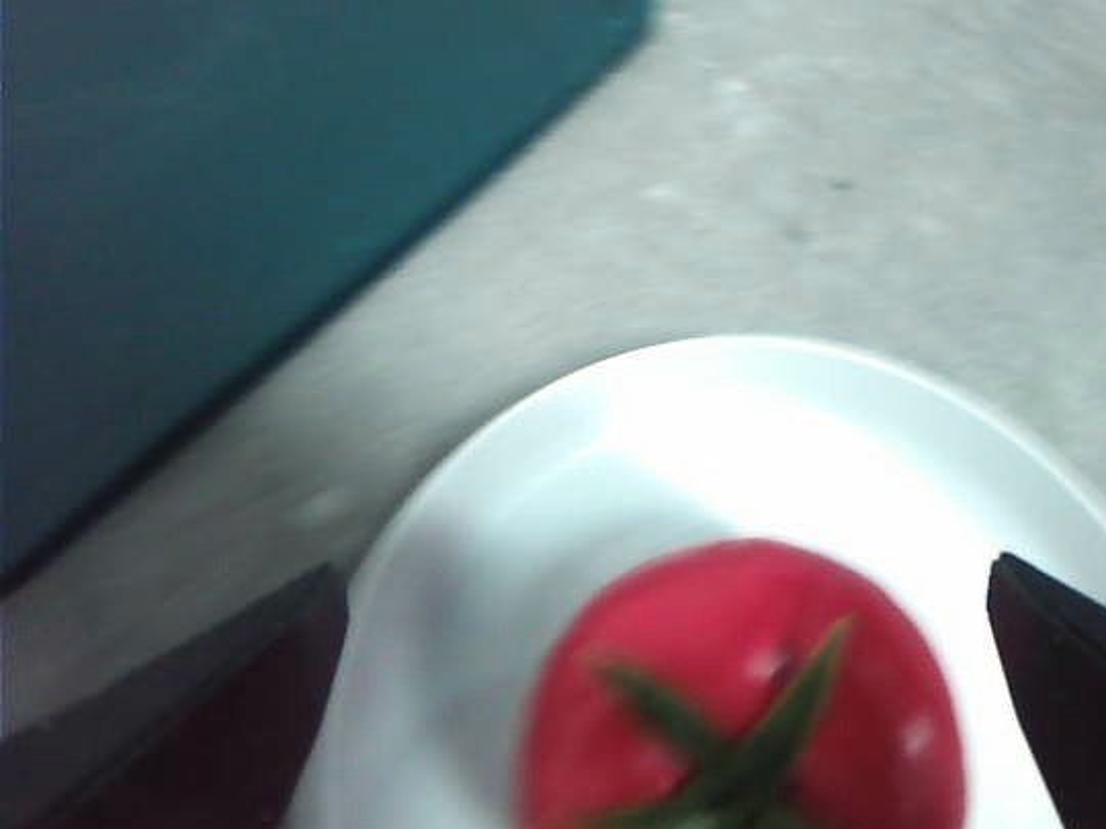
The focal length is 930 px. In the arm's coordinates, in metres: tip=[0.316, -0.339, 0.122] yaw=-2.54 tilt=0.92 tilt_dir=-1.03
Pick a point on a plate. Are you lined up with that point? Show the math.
Plate: pixel (676, 445)
Going straight down, the gripper lands at: (662, 656)
Gap right in the image ≈ 0.006 m
Gap up in the image ≈ 0.064 m
Image right, in the arm's axes = (cos(yaw), sin(yaw)) = (cos(-2.54), sin(-2.54)) = (-0.824, -0.566)
Image up, in the arm's axes = (-sin(yaw), cos(yaw)) = (0.566, -0.824)
Move = gap right × image right + gap up × image up = 0.006 × (-0.824, -0.566) + 0.064 × (0.566, -0.824) = (0.031, -0.056) m
Goal = tip + move = (0.316, -0.339) + (0.031, -0.056) = (0.347, -0.395) m
Length of the move = √(0.031² + (-0.056)²) = 0.064 m
Lined up (within 0.02 m)? 0.064 ≥ 0.02, so no
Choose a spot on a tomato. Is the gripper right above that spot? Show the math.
Tomato: pixel (742, 709)
Going straight down, the gripper lands at: (662, 656)
Gap right in the image ≈ 0.013 m
Gap up in the image ≈ -0.009 m
Image right, in the arm's axes = (cos(yaw), sin(yaw)) = (cos(-2.54), sin(-2.54)) = (-0.824, -0.566)
Image up, in the arm's axes = (-sin(yaw), cos(yaw)) = (0.566, -0.824)
Move = gap right × image right + gap up × image up = 0.013 × (-0.824, -0.566) + (-0.009) × (0.566, -0.824) = (-0.016, 0.000) m
Goal = tip + move = (0.316, -0.339) + (-0.016, 0.000) = (0.300, -0.339) m
Length of the move = √((-0.016)² + 0.000²) = 0.016 m
Lined up (within 0.02 m)? 0.016 < 0.02, so yes
